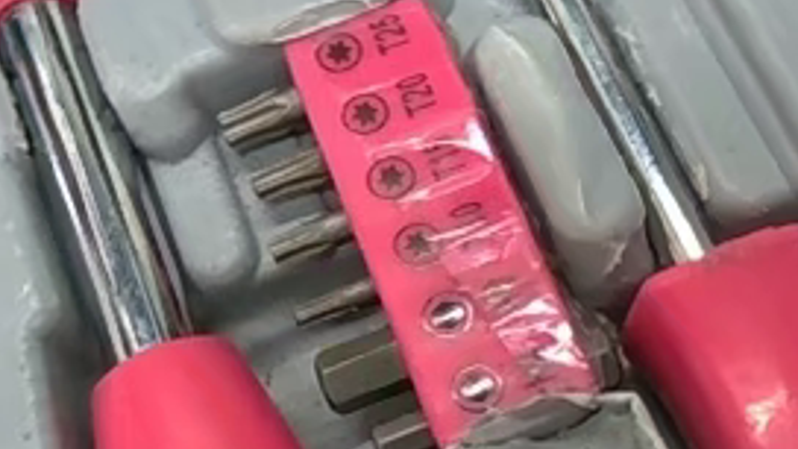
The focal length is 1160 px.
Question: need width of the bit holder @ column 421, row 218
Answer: I'd estimate 15 mm.

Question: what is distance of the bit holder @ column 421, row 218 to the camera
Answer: About 109 mm.

